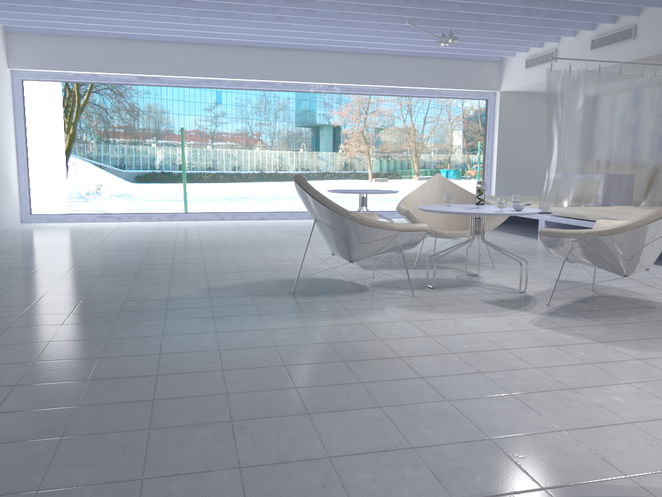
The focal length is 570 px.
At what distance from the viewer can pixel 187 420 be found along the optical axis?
1.84 m

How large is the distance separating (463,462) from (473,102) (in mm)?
10102

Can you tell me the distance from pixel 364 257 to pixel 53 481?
2.37 metres

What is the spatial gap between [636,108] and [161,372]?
244 inches

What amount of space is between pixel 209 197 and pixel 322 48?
10.7 feet

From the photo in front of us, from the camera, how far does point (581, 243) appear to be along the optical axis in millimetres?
3168

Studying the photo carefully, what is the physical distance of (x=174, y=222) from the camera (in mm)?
8013

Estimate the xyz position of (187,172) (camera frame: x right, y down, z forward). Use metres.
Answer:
(-2.45, -1.29, 9.76)

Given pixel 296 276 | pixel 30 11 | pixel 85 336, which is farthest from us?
pixel 30 11

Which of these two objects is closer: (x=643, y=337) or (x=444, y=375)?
(x=444, y=375)

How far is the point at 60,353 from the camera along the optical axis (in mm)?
2466

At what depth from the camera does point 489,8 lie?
20.3 feet

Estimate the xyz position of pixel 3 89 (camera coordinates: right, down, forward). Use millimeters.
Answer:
(-4076, -1976, 7137)

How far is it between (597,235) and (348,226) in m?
1.37

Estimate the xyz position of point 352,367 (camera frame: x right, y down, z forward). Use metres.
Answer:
(0.09, 0.48, 2.33)

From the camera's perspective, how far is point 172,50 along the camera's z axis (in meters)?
7.78

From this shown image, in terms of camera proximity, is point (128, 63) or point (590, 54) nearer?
point (590, 54)

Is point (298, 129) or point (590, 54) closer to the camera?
point (590, 54)

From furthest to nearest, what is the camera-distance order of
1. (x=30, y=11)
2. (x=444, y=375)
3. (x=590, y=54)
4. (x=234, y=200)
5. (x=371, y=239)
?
1. (x=234, y=200)
2. (x=590, y=54)
3. (x=30, y=11)
4. (x=371, y=239)
5. (x=444, y=375)

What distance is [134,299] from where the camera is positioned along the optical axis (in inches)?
136

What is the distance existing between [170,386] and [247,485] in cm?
76

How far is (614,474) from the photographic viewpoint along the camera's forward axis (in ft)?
5.04

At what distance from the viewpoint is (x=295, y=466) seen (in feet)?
5.12
